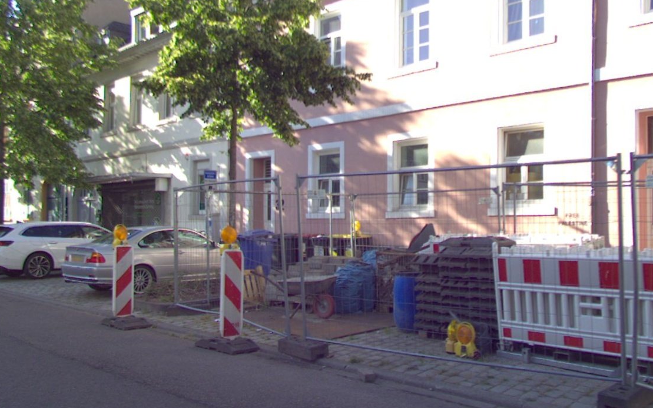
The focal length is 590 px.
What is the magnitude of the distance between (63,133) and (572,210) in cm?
1727

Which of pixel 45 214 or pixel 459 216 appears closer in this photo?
pixel 459 216

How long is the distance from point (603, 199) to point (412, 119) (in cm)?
506

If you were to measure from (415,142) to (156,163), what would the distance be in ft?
40.0

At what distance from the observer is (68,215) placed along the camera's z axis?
2867 centimetres

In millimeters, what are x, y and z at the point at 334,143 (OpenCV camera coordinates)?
(236, -1648, 16392)

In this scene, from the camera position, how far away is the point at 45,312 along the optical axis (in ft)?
34.2

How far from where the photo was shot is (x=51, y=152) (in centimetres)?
1968

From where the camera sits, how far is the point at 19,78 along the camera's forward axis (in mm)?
23019

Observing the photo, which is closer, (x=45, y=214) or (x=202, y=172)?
(x=202, y=172)

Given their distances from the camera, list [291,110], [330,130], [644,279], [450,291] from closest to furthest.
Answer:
[644,279], [450,291], [291,110], [330,130]

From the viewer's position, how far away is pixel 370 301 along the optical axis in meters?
9.45

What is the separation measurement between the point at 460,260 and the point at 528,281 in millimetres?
1073

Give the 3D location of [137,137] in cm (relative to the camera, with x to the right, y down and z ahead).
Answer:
(-757, -261, 2418)

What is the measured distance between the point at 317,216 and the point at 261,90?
631 cm

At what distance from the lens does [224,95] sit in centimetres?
1064

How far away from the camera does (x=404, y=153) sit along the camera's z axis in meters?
15.3

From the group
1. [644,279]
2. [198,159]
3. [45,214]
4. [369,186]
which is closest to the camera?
[644,279]

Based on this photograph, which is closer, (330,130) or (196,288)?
(196,288)

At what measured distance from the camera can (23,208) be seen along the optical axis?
107 ft

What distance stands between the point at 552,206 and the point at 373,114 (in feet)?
17.8

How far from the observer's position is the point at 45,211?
102ft

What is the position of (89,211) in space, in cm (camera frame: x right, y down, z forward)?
(-1089, 35, 2778)
